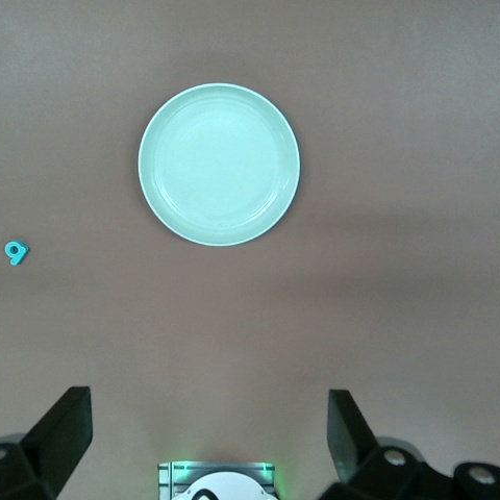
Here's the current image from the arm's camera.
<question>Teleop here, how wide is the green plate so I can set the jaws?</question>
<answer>approx. 0.198 metres</answer>
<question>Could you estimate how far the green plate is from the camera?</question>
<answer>approx. 0.514 metres</answer>
